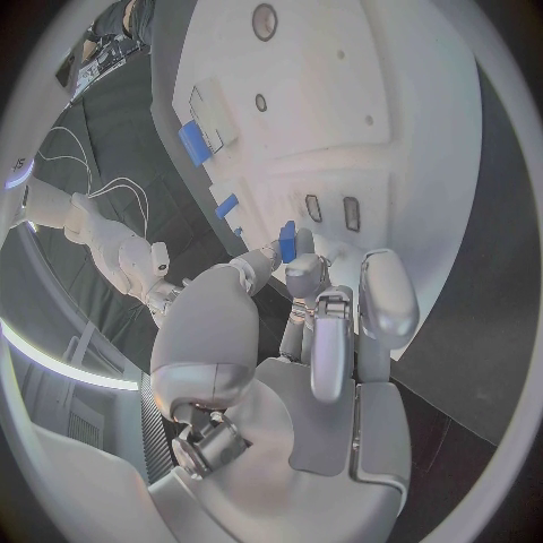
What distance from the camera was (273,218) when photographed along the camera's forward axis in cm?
20.6

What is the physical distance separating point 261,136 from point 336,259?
4.96 inches

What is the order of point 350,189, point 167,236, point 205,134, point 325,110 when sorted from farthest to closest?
point 167,236, point 205,134, point 350,189, point 325,110

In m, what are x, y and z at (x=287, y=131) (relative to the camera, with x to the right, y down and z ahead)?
(0.011, -0.085, 0.097)

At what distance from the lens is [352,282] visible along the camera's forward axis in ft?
0.525

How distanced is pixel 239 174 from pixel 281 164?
9.6 cm

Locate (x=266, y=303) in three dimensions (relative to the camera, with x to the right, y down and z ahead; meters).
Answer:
(-0.047, 0.161, 0.979)

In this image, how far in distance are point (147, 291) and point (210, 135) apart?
11.18 inches

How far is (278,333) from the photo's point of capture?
0.818m

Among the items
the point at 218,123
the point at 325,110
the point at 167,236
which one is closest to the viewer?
the point at 325,110

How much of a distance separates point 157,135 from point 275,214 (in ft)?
3.483

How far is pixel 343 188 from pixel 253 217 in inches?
6.27

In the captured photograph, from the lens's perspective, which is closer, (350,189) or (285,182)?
(350,189)

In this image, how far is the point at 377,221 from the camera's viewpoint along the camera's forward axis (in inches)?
3.45

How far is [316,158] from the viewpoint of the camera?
0.335ft

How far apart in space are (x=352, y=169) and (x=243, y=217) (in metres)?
0.200

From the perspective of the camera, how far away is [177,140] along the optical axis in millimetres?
323

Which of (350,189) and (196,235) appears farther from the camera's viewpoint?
(196,235)

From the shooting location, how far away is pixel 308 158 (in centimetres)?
10.7

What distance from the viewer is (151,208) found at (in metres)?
0.747

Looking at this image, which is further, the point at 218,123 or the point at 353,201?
the point at 218,123

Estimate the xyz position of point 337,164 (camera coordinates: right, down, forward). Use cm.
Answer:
(4.5, -6.1, 9.2)

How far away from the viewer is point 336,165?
0.093 meters
